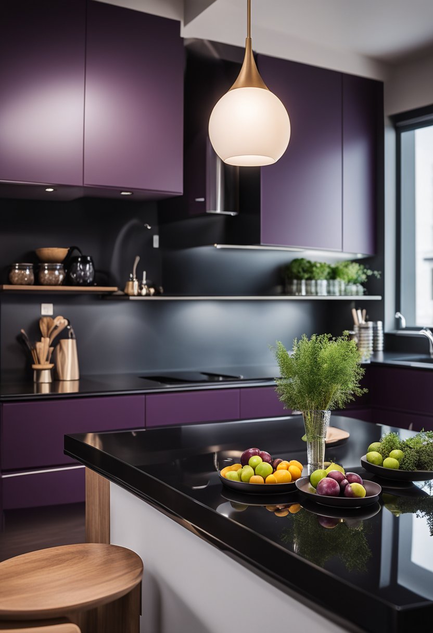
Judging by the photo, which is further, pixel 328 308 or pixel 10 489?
pixel 328 308

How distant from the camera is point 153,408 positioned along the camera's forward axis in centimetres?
348

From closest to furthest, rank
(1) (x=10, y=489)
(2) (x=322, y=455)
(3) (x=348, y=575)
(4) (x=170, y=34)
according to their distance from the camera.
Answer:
(3) (x=348, y=575)
(2) (x=322, y=455)
(1) (x=10, y=489)
(4) (x=170, y=34)

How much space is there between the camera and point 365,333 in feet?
15.5

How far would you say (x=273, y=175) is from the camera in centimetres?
422

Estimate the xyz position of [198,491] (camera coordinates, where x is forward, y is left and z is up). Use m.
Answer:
(1.55, 0.04, -0.41)

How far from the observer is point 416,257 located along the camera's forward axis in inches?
195

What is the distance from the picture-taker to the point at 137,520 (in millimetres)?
1941

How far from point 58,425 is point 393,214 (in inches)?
117

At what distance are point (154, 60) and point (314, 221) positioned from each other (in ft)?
4.89

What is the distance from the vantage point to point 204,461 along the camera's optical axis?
1.83m

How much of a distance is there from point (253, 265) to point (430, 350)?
4.52 ft

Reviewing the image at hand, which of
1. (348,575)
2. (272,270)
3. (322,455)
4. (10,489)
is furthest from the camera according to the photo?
(272,270)

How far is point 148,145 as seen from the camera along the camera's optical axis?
3.67 metres

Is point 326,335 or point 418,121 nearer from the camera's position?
point 326,335

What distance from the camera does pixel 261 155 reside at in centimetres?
196

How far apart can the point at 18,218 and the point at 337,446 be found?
246cm

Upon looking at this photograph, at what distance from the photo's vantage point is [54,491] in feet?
10.7

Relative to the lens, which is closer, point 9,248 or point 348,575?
point 348,575

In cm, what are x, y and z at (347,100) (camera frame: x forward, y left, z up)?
(463, -92, 151)

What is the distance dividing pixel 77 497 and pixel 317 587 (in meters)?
2.45

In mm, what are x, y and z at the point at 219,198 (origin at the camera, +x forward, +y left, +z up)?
(3951, -17, 709)

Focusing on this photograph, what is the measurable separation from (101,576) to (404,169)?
4103 millimetres
